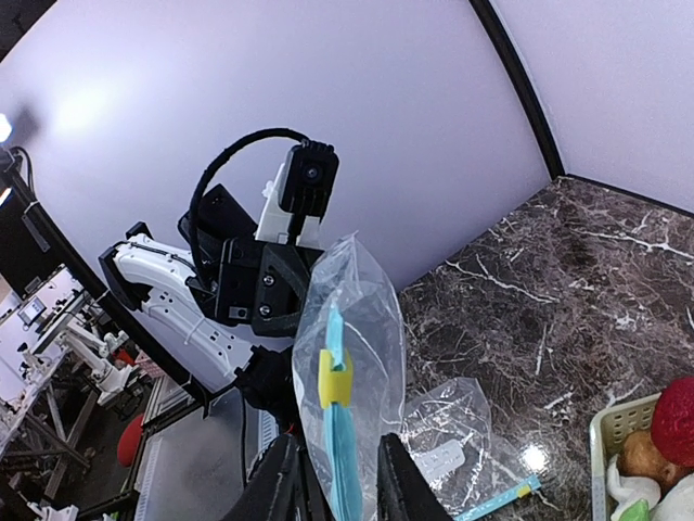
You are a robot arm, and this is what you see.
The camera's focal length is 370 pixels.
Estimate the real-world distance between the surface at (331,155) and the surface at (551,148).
about 0.724 m
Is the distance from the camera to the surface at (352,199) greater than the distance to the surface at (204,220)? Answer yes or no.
yes
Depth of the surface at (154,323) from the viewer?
about 0.753 m
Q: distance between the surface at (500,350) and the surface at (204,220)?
about 0.429 m
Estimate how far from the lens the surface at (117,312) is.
about 0.709 m
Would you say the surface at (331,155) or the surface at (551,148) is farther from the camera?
the surface at (551,148)
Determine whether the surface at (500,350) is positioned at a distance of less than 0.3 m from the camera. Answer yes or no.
no
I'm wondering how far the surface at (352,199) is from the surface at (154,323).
about 0.511 m
